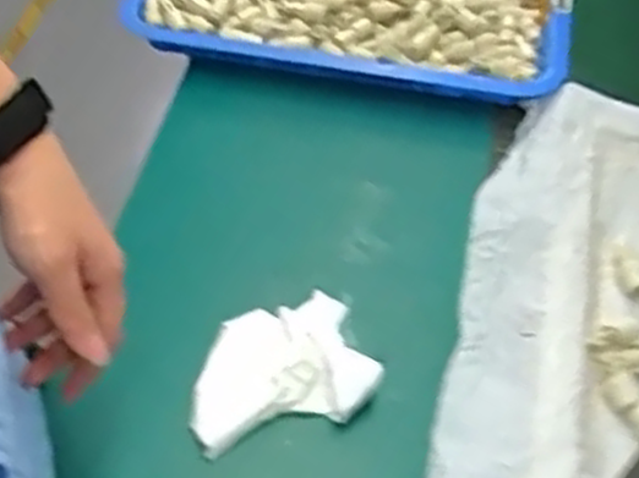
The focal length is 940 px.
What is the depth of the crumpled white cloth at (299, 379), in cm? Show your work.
Opposite edges: (190, 427), (384, 367)
Real span ≈ 14.7 cm
Apparent span = √((384 − 190)² + (427 − 367)²) = 203 px
Distance = focal length × real span / apparent span = 940 × 14.7 / 203 = 68.1 cm
